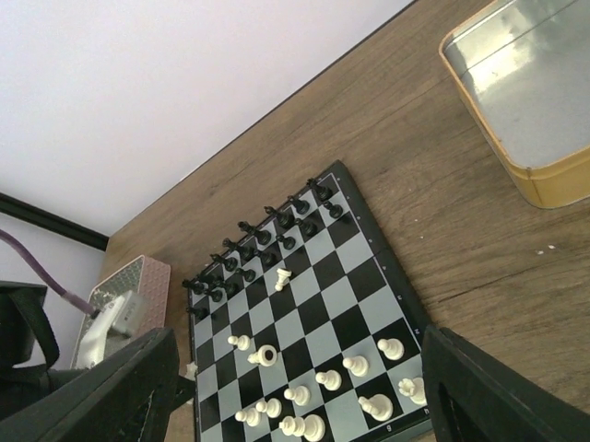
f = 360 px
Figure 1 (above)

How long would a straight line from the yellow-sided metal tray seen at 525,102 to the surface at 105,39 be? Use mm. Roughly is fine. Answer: Approximately 555 mm.
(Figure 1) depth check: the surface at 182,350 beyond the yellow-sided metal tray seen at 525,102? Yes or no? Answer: Yes.
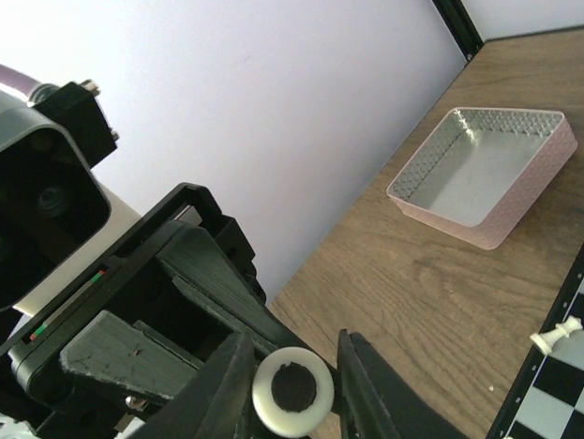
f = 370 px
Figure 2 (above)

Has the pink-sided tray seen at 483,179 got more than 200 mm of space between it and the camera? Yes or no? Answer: Yes.
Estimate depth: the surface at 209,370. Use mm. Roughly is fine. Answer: Roughly 71 mm.
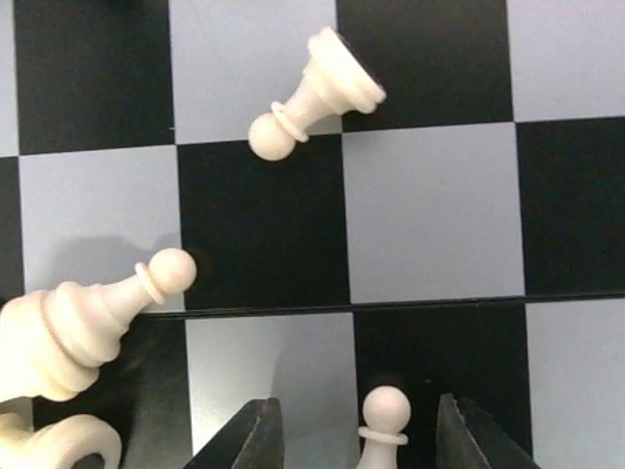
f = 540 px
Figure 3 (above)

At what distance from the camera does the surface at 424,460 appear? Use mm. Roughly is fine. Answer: 97 mm or so.
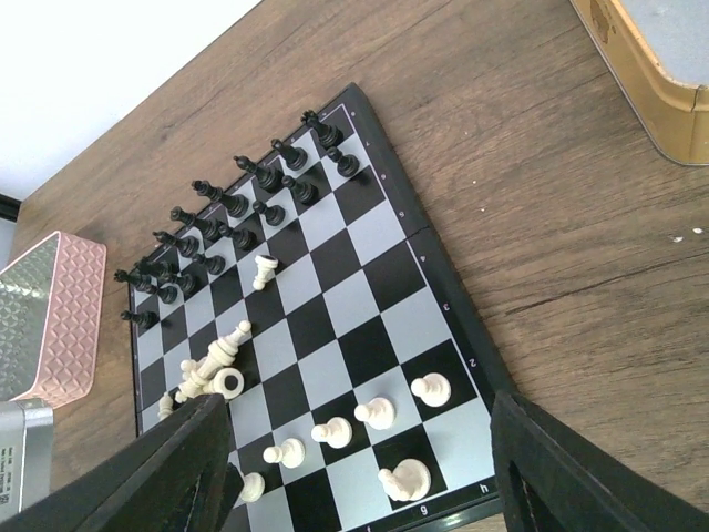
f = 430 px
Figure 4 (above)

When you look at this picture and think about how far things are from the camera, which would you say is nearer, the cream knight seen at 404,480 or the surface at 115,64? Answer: I'd say the cream knight seen at 404,480.
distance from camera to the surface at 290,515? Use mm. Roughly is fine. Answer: Somewhere near 241 mm.
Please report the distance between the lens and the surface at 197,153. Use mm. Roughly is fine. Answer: 441 mm.
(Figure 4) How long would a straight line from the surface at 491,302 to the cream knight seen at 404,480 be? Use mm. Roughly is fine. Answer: I'd say 100 mm.
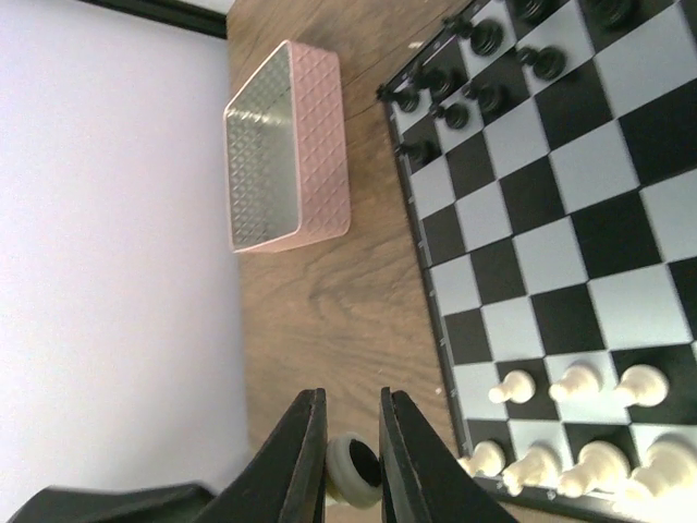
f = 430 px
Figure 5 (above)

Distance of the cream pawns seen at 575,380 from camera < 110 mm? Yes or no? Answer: No.
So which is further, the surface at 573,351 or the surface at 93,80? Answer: The surface at 93,80 sits farther back.
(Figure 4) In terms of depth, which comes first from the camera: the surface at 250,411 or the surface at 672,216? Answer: I'd say the surface at 672,216.
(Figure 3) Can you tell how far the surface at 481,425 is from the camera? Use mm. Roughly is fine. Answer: 78 mm or so.
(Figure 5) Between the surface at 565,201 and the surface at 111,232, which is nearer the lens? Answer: Going with the surface at 565,201.
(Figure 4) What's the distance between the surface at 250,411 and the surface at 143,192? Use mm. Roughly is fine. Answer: That's roughly 318 mm.
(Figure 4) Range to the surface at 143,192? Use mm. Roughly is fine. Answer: Somewhere near 482 mm.
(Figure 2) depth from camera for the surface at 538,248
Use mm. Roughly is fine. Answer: Approximately 396 mm.
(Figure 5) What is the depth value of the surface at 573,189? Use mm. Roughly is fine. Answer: 198 mm.
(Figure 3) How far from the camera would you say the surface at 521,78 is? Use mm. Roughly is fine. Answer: I'd estimate 95 mm.
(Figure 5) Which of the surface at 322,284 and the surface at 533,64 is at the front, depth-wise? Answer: The surface at 533,64 is the nearer one.
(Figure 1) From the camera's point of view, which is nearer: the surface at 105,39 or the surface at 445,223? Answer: It looks like the surface at 445,223 is nearer.
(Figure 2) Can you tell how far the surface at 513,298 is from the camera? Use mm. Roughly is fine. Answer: I'd say 384 mm.
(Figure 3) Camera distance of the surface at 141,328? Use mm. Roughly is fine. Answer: The camera is 104 mm from the surface at 141,328.
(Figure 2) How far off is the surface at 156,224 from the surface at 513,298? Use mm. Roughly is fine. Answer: Roughly 381 mm in a straight line.
